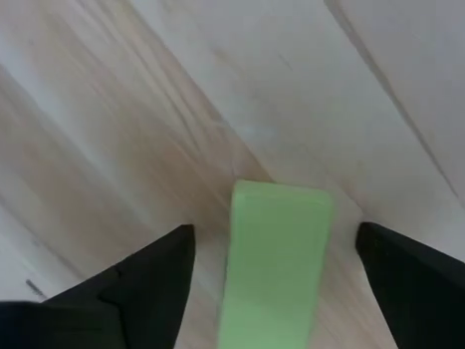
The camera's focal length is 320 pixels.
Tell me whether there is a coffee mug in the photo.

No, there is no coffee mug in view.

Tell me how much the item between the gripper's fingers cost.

I can't tell what it cost from a photo.

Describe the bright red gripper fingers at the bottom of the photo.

The gripper fingers are actually black, not red.

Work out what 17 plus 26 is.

43

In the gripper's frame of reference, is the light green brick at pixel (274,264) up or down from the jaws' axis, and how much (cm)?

0.5 down

